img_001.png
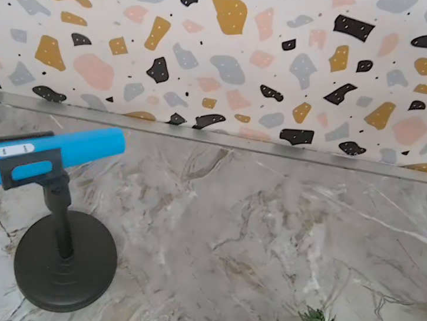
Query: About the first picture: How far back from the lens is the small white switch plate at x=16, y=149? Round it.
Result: I'd say 28 cm.
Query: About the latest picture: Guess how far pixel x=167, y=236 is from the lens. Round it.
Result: About 50 cm from the camera.
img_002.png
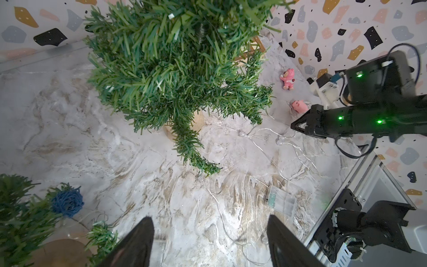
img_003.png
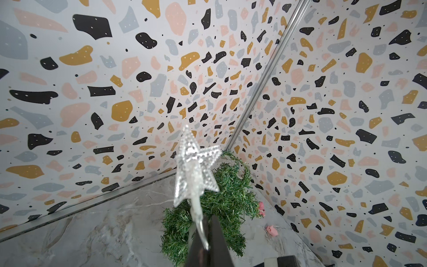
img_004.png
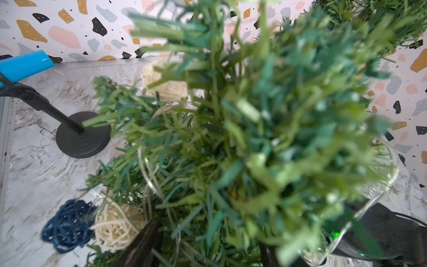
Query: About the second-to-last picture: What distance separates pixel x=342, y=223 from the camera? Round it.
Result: 62 cm or so.
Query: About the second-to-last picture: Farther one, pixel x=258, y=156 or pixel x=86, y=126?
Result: Pixel x=258, y=156.
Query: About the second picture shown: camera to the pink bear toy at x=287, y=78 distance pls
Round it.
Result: I'd estimate 50 cm.
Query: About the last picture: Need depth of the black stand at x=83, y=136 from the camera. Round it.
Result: Roughly 36 cm from the viewpoint.
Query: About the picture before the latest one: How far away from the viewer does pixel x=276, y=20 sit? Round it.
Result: Roughly 60 cm from the viewpoint.
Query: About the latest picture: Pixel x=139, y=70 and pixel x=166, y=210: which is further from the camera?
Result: Probably pixel x=139, y=70.
